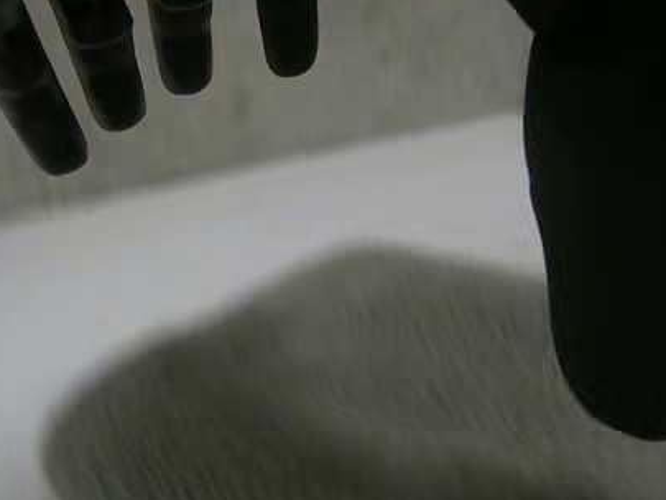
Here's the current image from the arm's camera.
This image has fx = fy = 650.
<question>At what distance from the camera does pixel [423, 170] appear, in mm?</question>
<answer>650</answer>
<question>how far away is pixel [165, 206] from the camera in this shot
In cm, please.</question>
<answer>62.0</answer>
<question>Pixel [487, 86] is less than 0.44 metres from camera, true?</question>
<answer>no</answer>
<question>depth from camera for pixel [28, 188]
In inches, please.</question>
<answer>23.6</answer>
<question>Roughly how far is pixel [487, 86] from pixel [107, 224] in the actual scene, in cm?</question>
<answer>56.7</answer>
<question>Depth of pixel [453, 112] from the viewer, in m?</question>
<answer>0.884</answer>
